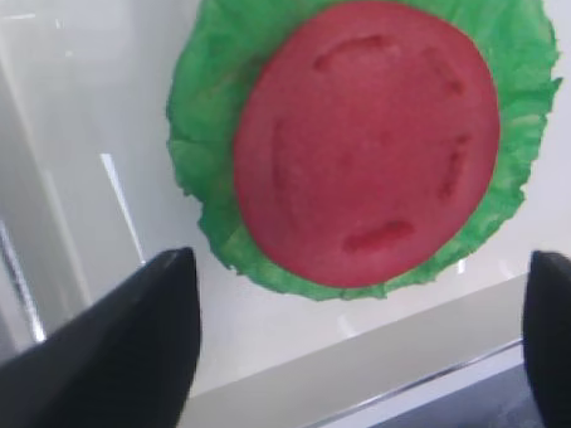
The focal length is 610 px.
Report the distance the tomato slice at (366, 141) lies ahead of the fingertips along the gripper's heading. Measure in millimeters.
59 mm
